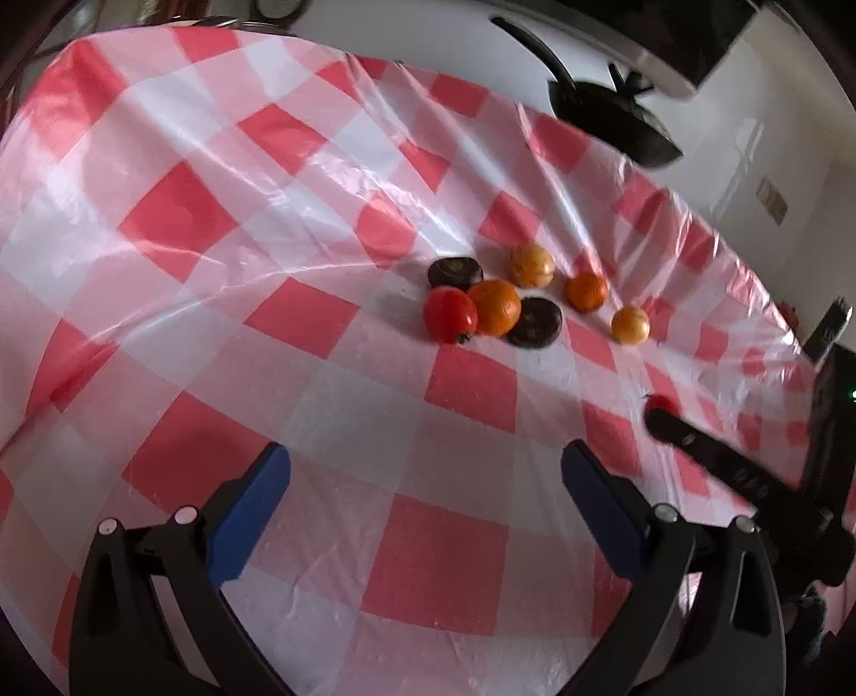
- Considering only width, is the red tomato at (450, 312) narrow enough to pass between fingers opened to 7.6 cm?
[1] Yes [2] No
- [1] Yes
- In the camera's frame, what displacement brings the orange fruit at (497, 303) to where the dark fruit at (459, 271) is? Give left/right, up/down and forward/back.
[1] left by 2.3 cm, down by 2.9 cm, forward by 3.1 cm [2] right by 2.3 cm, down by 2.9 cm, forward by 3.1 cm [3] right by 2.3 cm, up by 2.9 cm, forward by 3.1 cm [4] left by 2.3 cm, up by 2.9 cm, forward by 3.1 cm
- [4] left by 2.3 cm, up by 2.9 cm, forward by 3.1 cm
